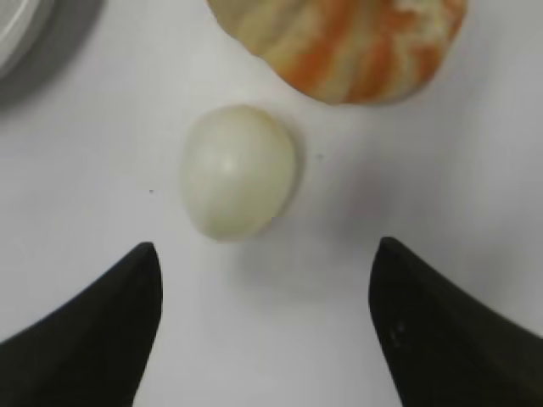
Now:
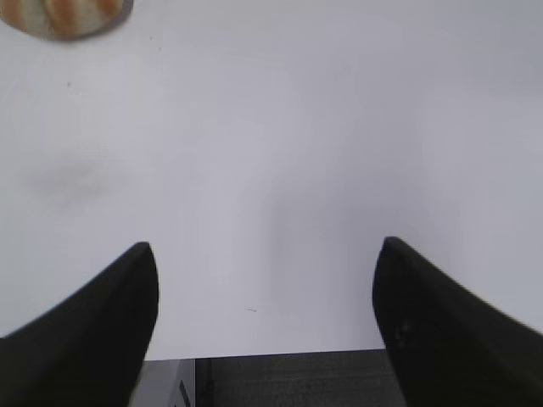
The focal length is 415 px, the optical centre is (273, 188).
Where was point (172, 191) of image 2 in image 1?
hidden
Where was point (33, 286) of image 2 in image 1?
[204, 375]
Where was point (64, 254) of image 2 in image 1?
[251, 348]
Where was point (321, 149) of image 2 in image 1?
out of view
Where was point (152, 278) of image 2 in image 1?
on the gripper
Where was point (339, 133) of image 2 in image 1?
out of view
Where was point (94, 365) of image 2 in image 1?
on the gripper
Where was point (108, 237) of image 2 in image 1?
[312, 340]
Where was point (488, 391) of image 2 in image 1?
on the gripper
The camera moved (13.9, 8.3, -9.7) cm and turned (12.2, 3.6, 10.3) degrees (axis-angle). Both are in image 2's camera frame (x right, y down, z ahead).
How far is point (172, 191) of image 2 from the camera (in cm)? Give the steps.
Same point in image 1: hidden, so can't triangulate
Estimated depth ≈ 29.2 cm
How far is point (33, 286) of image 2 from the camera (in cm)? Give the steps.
Same point in image 1: (204, 375)
Lens distortion: small
Without the rotation = (204, 375) rotated by (-12.2, -3.6, -10.3) degrees = (214, 511)
Parallax in y = 511 − 286 = 225 px
Pixels from centre = 511 − 188 = 323 px
Depth = (focal length × move down − pixels from centre × move ahead) / parallax = (415 × 8.3 − 323 × (-9.7)) / 225 = (3444.5 − (-3133.1)) / 225 = 6577.6 / 225 = 29.2 cm
